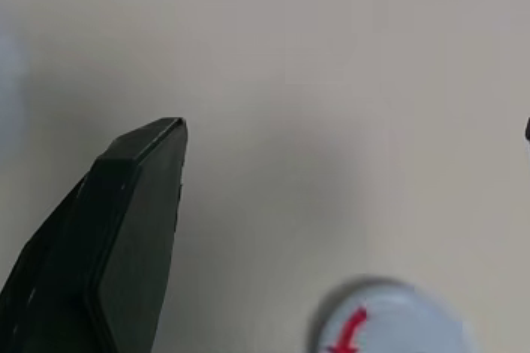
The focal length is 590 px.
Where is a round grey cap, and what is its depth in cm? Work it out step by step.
Position in the image: (388, 335)
Edges: (311, 333), (467, 333)
Apparent span = 467 - 311 = 156 px
Physical span ≈ 5.0 cm
Distance = focal length · physical span / apparent span = 590 · 5.0 / 156 = 18.9 cm
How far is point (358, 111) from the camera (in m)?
0.226
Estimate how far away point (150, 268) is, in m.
0.103
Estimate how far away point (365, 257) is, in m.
0.197
